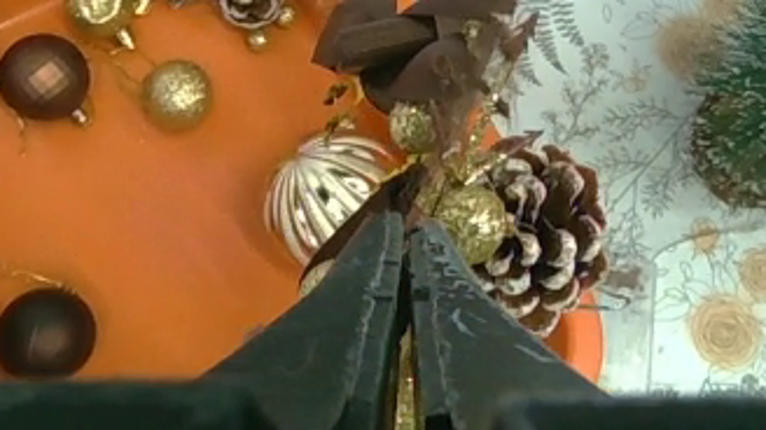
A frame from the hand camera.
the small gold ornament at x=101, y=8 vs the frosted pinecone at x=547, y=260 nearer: the frosted pinecone
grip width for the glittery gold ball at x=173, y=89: 0.04 meters
